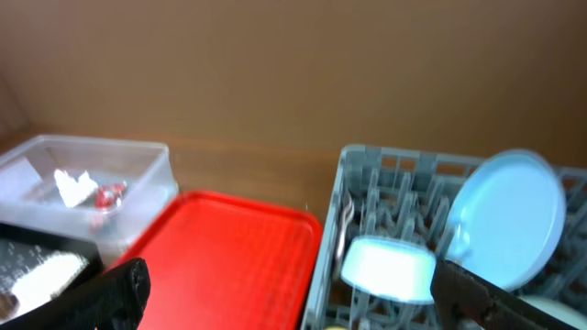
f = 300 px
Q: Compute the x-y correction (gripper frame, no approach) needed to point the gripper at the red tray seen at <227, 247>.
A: Left by 108 millimetres and down by 261 millimetres.
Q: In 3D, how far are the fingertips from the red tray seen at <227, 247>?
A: About 426 millimetres.
